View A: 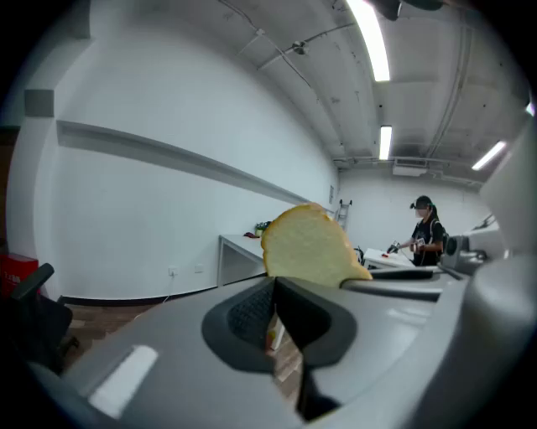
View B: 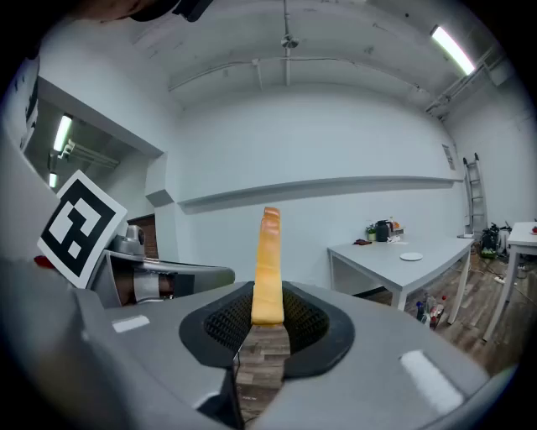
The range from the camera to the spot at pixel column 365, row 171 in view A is 3.5 metres.
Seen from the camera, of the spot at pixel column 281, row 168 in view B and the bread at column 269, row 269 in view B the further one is the spot at pixel column 281, row 168 in view B.
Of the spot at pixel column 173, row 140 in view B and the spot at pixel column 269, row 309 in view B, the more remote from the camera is the spot at pixel column 173, row 140 in view B.
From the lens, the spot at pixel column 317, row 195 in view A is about 2.8 metres away.
